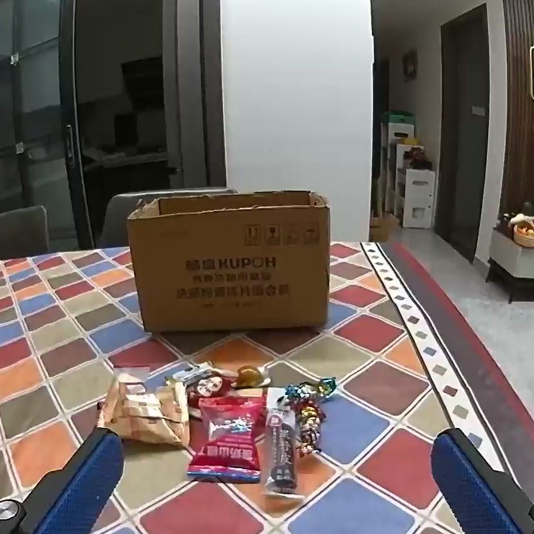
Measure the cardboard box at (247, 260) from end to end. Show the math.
Physical size: about 22.5 cm
Opposite edges: (133, 266), (329, 257)
Apparent size = sqrt((329 - 133)^2 + (266 - 257)^2) = 196 px
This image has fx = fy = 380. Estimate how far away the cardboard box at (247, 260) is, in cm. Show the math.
Depth = focal length * physical size / apparent size = 380 * 22.5 / 196 = 43.6 cm
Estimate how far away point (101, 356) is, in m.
0.418
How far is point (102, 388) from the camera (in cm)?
36.8
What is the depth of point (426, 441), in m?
0.294
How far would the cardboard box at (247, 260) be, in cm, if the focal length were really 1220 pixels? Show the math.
Depth = focal length * physical size / apparent size = 1220 * 22.5 / 196 = 140.1 cm
